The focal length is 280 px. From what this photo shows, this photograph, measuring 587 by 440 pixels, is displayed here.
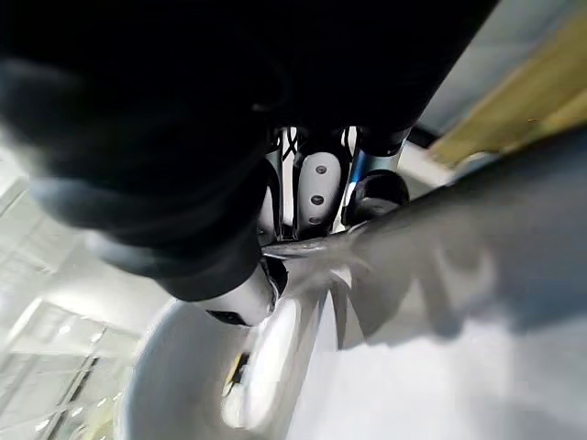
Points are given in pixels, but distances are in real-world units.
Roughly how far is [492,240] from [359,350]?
0.07m

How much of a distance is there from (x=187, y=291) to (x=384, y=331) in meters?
0.08

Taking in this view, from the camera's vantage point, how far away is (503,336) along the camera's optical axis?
7.7 centimetres

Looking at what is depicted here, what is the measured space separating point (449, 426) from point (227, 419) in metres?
0.11

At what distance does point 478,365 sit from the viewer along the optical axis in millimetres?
82

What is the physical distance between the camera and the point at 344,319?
12.3 cm

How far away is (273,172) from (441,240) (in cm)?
6.0

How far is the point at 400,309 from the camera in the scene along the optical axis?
0.10 meters

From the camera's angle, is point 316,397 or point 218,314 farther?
point 316,397

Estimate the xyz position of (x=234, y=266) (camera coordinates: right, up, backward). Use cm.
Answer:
(-1.3, -0.9, -7.1)

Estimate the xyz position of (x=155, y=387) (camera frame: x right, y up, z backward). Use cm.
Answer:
(-5.7, -6.7, -12.0)

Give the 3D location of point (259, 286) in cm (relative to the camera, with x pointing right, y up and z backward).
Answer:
(-0.8, -1.7, -8.8)

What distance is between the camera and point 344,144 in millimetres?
100

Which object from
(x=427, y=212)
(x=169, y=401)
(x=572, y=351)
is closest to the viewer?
(x=572, y=351)

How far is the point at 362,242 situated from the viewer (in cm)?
11.2

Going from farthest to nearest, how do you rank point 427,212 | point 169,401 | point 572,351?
point 169,401
point 427,212
point 572,351

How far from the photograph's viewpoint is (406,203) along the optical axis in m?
0.10

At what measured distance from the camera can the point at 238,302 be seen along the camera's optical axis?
0.279 feet

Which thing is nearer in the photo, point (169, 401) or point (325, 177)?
point (325, 177)

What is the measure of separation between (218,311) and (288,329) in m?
0.07

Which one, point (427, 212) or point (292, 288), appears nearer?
point (427, 212)

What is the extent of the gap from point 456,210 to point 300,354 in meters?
0.10

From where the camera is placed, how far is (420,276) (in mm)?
95
